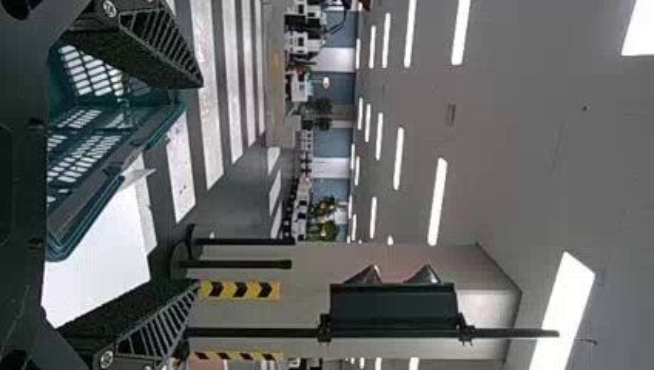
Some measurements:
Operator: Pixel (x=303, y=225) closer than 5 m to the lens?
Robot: No.
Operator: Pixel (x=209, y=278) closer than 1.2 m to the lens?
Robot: No.
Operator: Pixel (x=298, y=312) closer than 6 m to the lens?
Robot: Yes.
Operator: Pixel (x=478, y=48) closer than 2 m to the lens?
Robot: No.
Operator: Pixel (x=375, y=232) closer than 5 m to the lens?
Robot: No.
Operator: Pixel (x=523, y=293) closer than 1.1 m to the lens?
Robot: No.
